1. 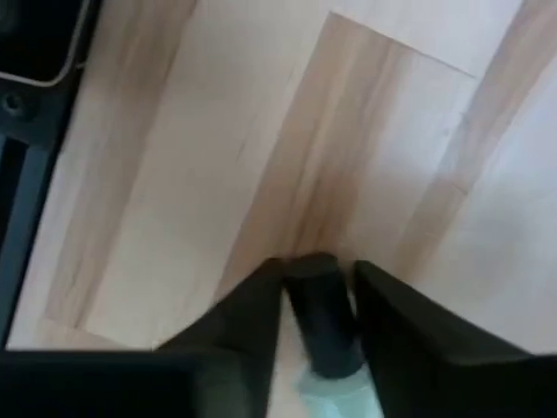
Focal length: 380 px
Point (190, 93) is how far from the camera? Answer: 7.8cm
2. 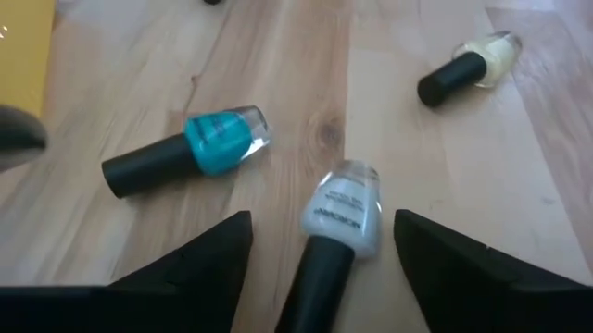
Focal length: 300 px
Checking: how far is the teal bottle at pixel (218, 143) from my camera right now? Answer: 11.2cm
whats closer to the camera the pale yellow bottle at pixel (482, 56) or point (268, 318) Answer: point (268, 318)
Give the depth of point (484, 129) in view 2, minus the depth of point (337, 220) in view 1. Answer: 5.6cm
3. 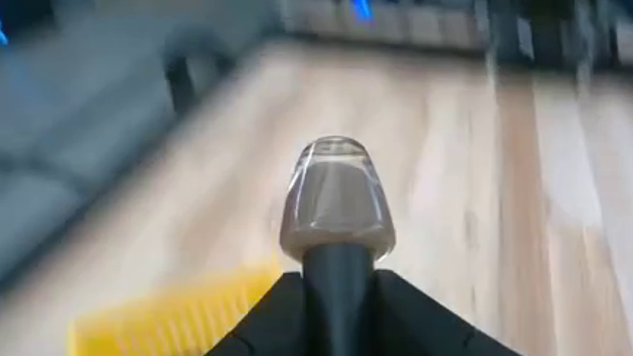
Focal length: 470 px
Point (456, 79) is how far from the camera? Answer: 60.6cm
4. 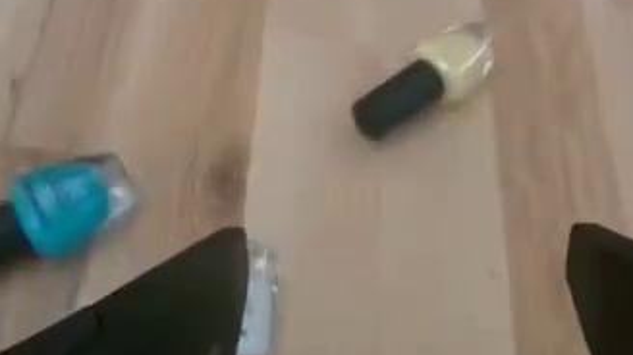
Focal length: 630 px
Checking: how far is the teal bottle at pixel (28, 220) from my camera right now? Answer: 17.5cm
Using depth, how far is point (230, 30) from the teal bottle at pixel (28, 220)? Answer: 9.8cm
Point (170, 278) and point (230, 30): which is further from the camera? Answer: point (230, 30)
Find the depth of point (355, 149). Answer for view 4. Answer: 21.7cm
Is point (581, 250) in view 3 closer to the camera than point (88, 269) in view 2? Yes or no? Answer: no
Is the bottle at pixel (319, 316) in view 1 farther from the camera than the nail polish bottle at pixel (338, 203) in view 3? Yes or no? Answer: no
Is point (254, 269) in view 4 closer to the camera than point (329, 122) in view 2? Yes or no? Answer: no
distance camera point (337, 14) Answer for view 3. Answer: 77.2cm
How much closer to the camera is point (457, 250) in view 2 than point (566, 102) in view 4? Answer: 16.6cm
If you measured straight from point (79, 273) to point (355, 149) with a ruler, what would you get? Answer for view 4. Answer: 9.5cm
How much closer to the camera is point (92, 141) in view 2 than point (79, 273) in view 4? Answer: 5.6cm
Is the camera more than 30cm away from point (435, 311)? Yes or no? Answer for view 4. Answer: no
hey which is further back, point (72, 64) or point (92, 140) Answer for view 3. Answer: point (72, 64)
